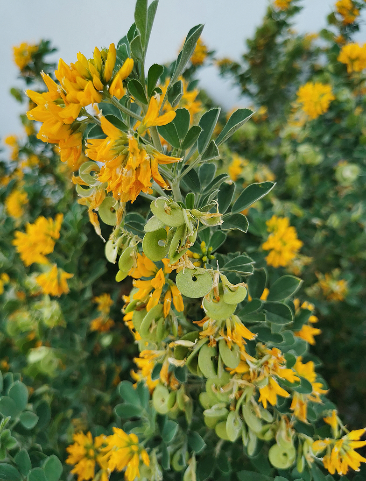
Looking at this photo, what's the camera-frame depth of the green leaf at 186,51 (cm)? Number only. 12.1
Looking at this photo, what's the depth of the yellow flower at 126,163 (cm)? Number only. 10.4
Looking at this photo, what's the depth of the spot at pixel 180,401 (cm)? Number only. 15.1
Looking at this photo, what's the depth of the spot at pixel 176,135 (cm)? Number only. 12.5
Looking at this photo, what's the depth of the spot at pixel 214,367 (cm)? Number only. 13.1
